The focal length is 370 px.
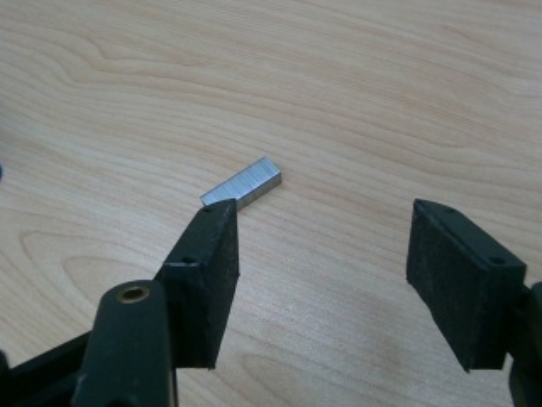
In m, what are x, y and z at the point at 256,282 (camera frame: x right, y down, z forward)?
(-0.005, 0.031, 0.147)

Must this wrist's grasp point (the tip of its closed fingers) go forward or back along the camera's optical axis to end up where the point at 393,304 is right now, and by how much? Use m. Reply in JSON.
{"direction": "forward", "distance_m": 0.024}

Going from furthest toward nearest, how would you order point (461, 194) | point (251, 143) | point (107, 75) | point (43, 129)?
point (107, 75) → point (43, 129) → point (251, 143) → point (461, 194)

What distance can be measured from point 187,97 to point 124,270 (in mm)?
105

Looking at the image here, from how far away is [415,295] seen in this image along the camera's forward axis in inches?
5.37

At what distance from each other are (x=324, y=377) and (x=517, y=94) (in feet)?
0.57

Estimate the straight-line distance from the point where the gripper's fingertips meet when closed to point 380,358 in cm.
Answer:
5.5

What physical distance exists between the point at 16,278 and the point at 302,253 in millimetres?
121

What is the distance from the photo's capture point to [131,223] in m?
0.17

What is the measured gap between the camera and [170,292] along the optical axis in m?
0.07

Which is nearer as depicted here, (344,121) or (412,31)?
(344,121)

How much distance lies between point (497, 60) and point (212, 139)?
0.17m

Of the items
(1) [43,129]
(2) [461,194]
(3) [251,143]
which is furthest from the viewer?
(1) [43,129]

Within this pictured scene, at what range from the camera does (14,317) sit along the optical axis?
0.495 ft

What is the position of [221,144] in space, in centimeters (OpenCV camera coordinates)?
(-2.5, -3.0, 18.9)

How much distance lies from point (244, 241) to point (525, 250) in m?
0.11

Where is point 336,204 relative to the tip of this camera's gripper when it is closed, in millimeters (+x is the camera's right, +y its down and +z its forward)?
(14, -6, 51)

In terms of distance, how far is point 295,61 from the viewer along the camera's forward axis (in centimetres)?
21.9

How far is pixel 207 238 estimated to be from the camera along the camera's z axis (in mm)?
81

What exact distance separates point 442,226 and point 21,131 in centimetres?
22.4

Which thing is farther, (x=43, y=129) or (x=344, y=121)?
(x=43, y=129)

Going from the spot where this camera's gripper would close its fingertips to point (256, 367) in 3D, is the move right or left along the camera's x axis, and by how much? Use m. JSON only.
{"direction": "left", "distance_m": 0.020}

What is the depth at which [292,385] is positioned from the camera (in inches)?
4.92

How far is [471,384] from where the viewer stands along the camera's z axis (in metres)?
0.12

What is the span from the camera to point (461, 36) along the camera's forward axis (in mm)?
217

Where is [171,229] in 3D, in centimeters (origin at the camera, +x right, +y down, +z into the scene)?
(-4.3, 1.2, 16.5)

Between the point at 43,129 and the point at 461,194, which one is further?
the point at 43,129
